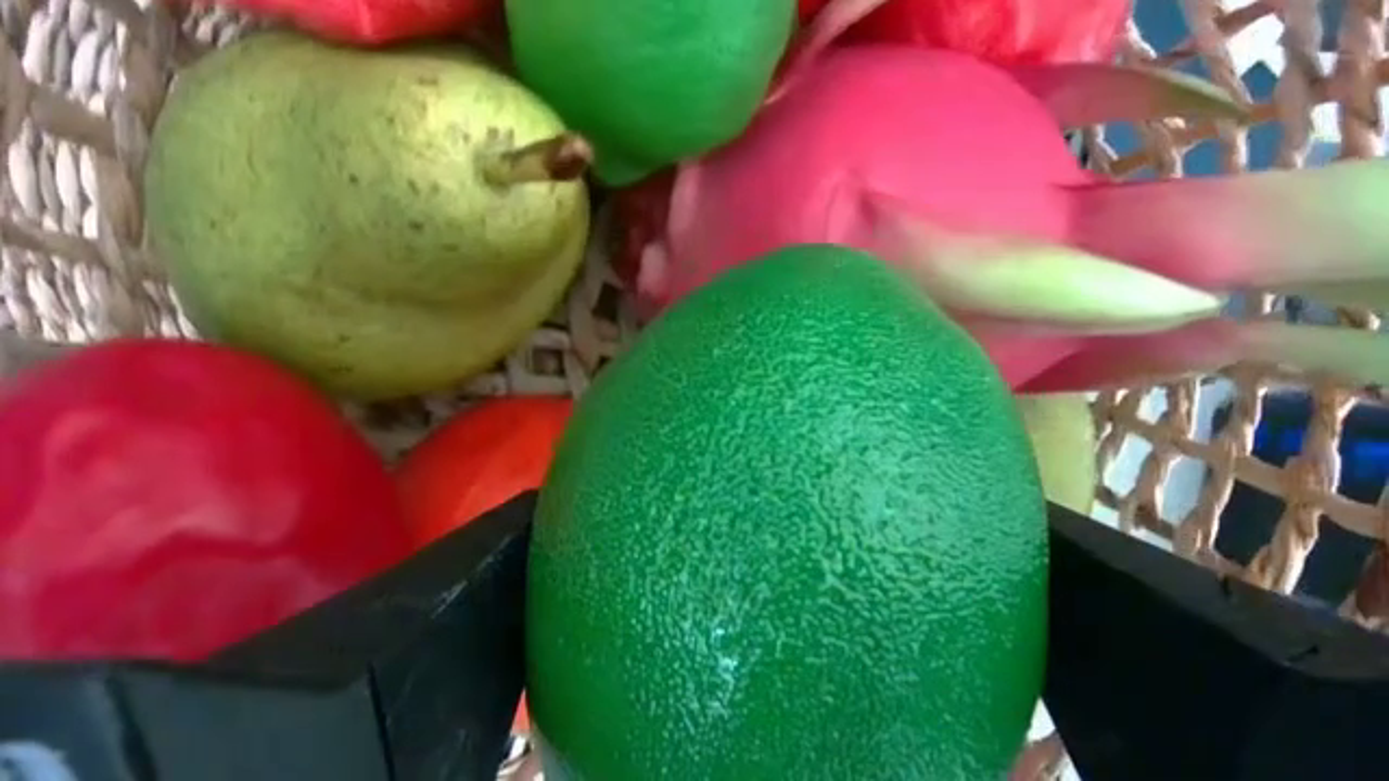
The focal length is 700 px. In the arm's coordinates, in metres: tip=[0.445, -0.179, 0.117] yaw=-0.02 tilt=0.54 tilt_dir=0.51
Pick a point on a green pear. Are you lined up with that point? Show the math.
Green pear: pixel (359, 207)
Spot straight below the gripper: (764, 512)
Gap right in the picture ~ -0.054 m
Gap up in the picture ~ 0.048 m
Picture right, in the arm's axes = (cos(yaw), sin(yaw)) = (cos(-0.02), sin(-0.02)) = (1.000, -0.020)
Picture up, in the arm's axes = (-sin(yaw), cos(yaw)) = (0.020, 1.000)
Move = gap right * picture right + gap up * picture up = -0.054 * (1.000, -0.020) + 0.048 * (0.020, 1.000) = (-0.053, 0.049) m
New position = tip + move = (0.445, -0.179) + (-0.053, 0.049) = (0.392, -0.130) m
Distance to move = sqrt((-0.053)**2 + 0.049**2) = 0.072 m
Lined up (within 0.02 m)? 0.072 >= 0.02, so no
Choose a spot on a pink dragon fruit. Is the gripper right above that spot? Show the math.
Pink dragon fruit: pixel (914, 163)
Spot straight below the gripper: (764, 512)
Gap right in the picture ~ 0.029 m
Gap up in the picture ~ 0.057 m
Picture right, in the arm's axes = (cos(yaw), sin(yaw)) = (cos(-0.02), sin(-0.02)) = (1.000, -0.020)
Picture up, in the arm's axes = (-sin(yaw), cos(yaw)) = (0.020, 1.000)
Move = gap right * picture right + gap up * picture up = 0.029 * (1.000, -0.020) + 0.057 * (0.020, 1.000) = (0.030, 0.056) m
New position = tip + move = (0.445, -0.179) + (0.030, 0.056) = (0.475, -0.123) m
Distance to move = sqrt(0.030**2 + 0.056**2) = 0.064 m
Lined up (within 0.02 m)? 0.064 >= 0.02, so no
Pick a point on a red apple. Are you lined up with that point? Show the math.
Red apple: pixel (174, 510)
Spot straight below the gripper: (764, 512)
Gap right in the picture ~ -0.079 m
Gap up in the picture ~ 0.004 m
Picture right, in the arm's axes = (cos(yaw), sin(yaw)) = (cos(-0.02), sin(-0.02)) = (1.000, -0.020)
Picture up, in the arm's axes = (-sin(yaw), cos(yaw)) = (0.020, 1.000)
Move = gap right * picture right + gap up * picture up = -0.079 * (1.000, -0.020) + 0.004 * (0.020, 1.000) = (-0.079, 0.006) m
New position = tip + move = (0.445, -0.179) + (-0.079, 0.006) = (0.366, -0.173) m
Distance to move = sqrt((-0.079)**2 + 0.006**2) = 0.079 m
Lined up (within 0.02 m)? 0.079 >= 0.02, so no
